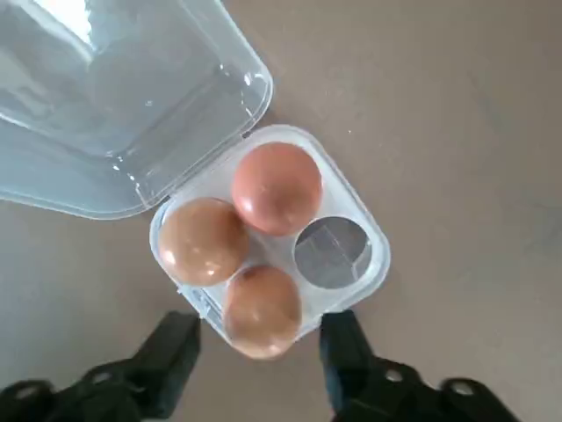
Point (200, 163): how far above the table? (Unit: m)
about 0.029m

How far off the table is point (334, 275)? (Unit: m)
about 0.016m

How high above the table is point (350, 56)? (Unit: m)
about 0.000m

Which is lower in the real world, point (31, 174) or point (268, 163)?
point (268, 163)

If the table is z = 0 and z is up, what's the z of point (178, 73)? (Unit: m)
about 0.018m

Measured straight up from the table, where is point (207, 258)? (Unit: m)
about 0.057m

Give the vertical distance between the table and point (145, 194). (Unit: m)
about 0.035m

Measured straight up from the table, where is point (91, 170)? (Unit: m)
about 0.047m

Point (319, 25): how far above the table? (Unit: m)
about 0.000m

